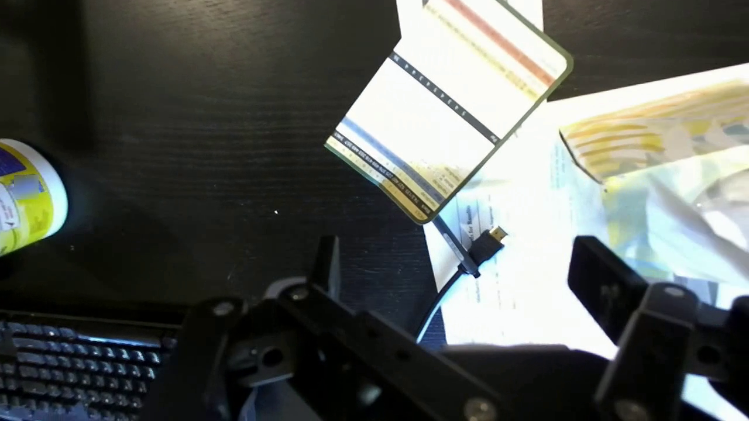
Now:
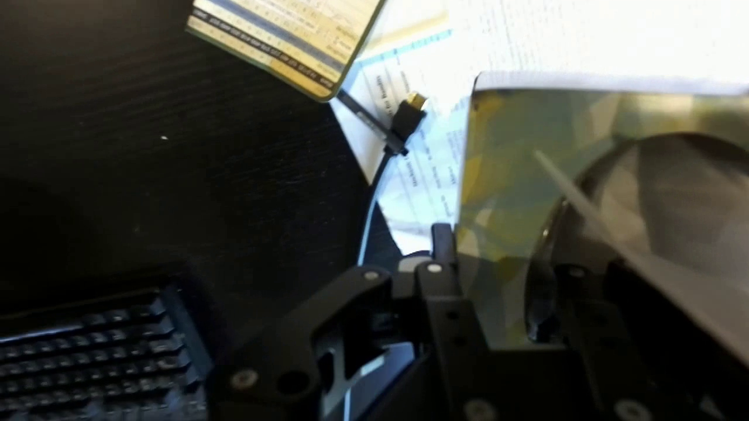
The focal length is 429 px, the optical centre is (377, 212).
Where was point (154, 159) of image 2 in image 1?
[262, 226]
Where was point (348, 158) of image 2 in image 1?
[424, 264]
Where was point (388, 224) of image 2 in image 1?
[445, 327]
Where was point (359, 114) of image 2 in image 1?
[445, 235]
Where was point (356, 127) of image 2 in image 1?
[438, 242]
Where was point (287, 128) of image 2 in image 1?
[379, 228]
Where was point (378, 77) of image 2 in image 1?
[468, 206]
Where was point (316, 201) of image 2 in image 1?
[387, 292]
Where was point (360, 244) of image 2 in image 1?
[417, 337]
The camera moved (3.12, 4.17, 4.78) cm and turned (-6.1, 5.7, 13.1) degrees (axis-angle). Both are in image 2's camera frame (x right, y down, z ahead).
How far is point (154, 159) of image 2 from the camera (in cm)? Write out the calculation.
Match in image 1: (262, 226)
Lens distortion: small
Without the rotation = (262, 226) rotated by (6.1, -5.7, -13.1) degrees = (217, 212)
Disparity in x = 217 - 154 = 63 px
Pixels from centre = 217 - 377 = -160 px
Depth = (focal length * move right - pixels from centre * move ahead) / disparity = (429 * 3.12 - (-160) * 4.78) / 63 = (1338.48 - (-764.8)) / 63 = 2103.28 / 63 = 33.4 cm
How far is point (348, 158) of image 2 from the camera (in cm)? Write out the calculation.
Match in image 1: (424, 264)
Lens distortion: small
Without the rotation = (424, 264) rotated by (6.1, -5.7, -13.1) degrees = (387, 211)
Disparity in y = 211 - 158 = 53 px
Pixels from centre = 211 - 212 = -1 px
Depth = (focal length * move down - pixels from centre * move ahead) / disparity = (429 * 4.17 - (-1) * 4.78) / 53 = (1788.93 - (-4.78)) / 53 = 1793.71 / 53 = 33.8 cm
